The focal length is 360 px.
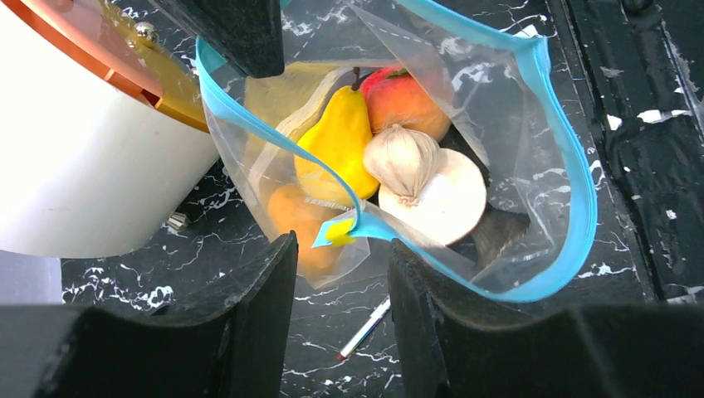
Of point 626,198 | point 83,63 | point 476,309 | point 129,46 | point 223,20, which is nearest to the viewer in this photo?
point 476,309

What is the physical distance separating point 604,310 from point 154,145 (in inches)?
12.63

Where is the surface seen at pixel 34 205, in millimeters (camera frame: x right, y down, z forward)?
(-238, 2, 271)

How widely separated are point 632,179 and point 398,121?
0.24m

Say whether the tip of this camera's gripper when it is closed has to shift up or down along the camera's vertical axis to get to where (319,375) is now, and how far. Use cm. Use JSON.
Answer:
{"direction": "down", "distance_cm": 16.8}

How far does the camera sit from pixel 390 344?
0.37 metres

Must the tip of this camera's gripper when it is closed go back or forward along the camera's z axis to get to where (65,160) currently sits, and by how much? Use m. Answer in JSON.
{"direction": "forward", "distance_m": 0.113}

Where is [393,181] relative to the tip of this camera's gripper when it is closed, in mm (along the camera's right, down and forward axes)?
(35, -33, 94)

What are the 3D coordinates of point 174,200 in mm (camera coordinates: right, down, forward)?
(-179, -2, 375)

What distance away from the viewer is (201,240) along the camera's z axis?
453mm

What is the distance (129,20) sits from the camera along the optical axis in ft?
1.17

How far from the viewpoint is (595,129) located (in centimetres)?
33.3

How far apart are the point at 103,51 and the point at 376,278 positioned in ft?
0.99

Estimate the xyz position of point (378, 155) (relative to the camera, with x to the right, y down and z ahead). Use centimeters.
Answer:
(2.2, -3.1, 24.0)

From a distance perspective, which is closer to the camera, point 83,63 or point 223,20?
point 223,20

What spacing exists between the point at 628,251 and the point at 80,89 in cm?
45.3

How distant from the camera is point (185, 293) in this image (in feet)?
1.48

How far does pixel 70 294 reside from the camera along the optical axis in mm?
513

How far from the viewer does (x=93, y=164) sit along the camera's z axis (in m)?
0.27

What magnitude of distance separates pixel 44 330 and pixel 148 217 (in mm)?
365

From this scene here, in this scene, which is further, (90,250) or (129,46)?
(90,250)

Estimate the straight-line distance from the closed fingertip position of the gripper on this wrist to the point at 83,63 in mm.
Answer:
223

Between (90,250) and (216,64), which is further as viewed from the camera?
(90,250)

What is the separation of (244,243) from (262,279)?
0.35 meters

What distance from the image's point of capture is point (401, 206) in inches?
10.34

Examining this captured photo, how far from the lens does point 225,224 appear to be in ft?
1.46

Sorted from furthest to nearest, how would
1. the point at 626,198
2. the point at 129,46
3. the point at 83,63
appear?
1. the point at 626,198
2. the point at 129,46
3. the point at 83,63
